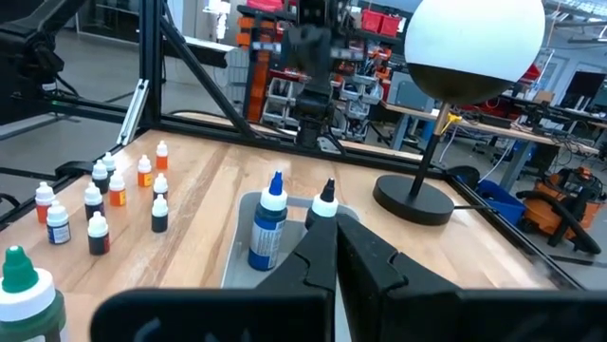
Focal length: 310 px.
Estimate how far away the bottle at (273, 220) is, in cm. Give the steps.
Physical span ~ 3.2 cm
Edges: (254, 217), (284, 223)
Span in pixels = sqrt((284 - 254)**2 + (223 - 217)**2) = 31 px
Depth = focal length * physical span / span in pixels = 310 * 3.2 / 31 = 32.0 cm
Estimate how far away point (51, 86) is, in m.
0.662
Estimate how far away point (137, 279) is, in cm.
30.8
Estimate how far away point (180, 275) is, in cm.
32.5
